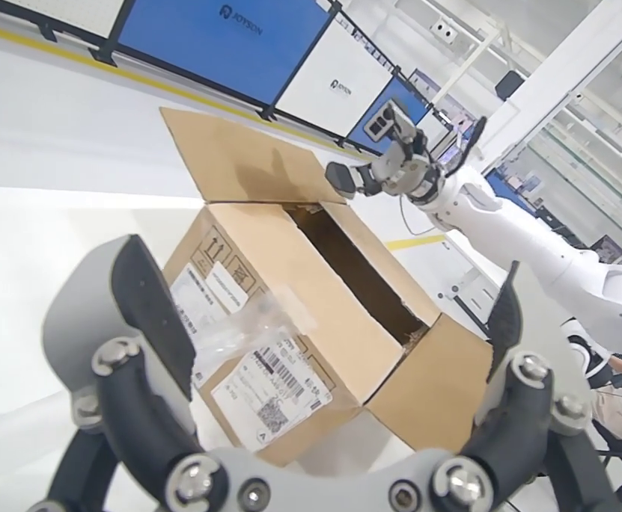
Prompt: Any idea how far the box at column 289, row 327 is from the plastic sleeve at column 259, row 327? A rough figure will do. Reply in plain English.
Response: They're about 1 inch apart.

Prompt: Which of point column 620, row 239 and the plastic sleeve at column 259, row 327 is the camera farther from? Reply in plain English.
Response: Point column 620, row 239 is further away.

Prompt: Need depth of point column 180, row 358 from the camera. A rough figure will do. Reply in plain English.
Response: Looks like 4 inches.

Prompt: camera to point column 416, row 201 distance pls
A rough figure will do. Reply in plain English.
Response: Around 20 inches.

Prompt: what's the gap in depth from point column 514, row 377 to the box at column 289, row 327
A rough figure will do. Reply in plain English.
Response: The box at column 289, row 327 sits 9 inches further back.

